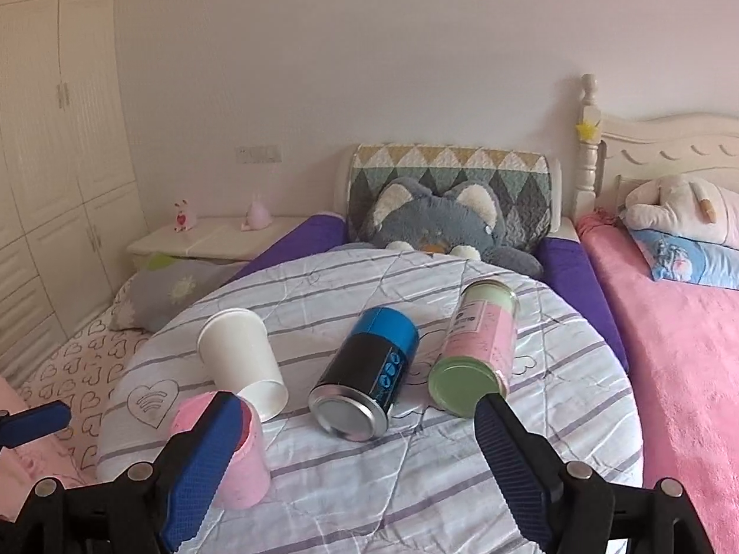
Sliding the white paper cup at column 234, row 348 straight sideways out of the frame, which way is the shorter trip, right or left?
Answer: left
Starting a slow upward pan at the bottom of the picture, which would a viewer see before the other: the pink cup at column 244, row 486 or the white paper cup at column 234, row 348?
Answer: the pink cup
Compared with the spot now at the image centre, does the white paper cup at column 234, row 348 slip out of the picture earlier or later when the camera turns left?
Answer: later
